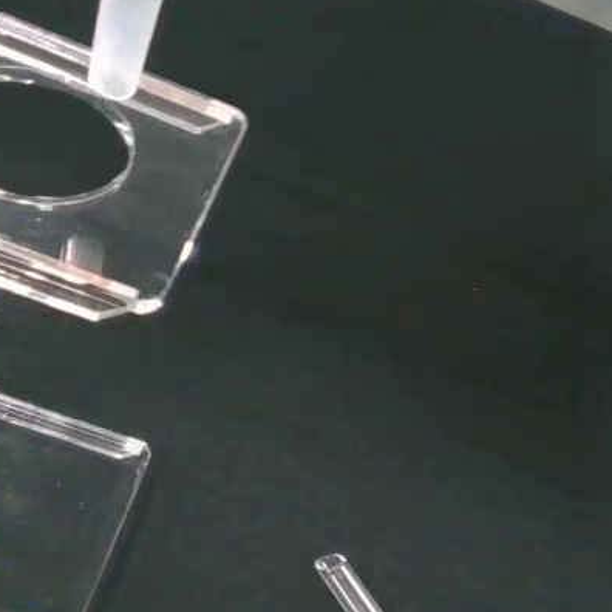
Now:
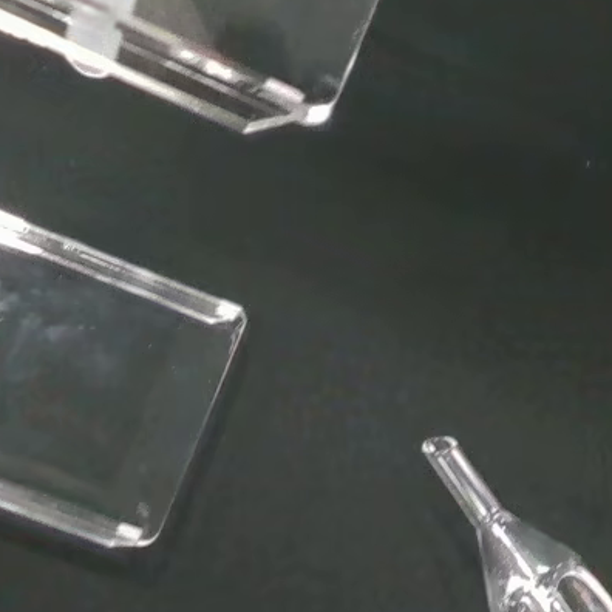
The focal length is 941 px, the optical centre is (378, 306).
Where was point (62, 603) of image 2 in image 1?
out of view
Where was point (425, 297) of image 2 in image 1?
[321, 423]
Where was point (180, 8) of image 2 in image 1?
[40, 227]
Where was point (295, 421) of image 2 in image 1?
[197, 546]
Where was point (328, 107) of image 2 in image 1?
[158, 299]
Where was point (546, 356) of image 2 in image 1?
[434, 471]
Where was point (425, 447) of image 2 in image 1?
[318, 565]
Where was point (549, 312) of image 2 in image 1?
[437, 431]
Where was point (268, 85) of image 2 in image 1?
[107, 285]
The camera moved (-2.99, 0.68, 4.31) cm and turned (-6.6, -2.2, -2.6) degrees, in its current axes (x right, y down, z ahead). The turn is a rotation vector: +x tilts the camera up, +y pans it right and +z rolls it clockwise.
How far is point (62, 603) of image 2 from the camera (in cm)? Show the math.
In image 1: out of view, so can't triangulate
Depth ≈ 27.9 cm
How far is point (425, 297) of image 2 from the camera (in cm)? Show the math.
In image 1: (321, 423)
Lens distortion: small
With the camera's turn undone = (321, 423) rotated by (6.6, 2.2, 2.6) degrees = (355, 312)
Disparity in x = 355 - 425 = -70 px
Pixels from centre = 355 - 378 = -23 px
Depth = (focal length * move right - pixels from centre * move ahead) / disparity = (941 * (-2.99) - (-23) * 4.31) / (-70) = (-2813.59 - (-99.13)) / (-70) = -2714.46 / (-70) = 38.8 cm
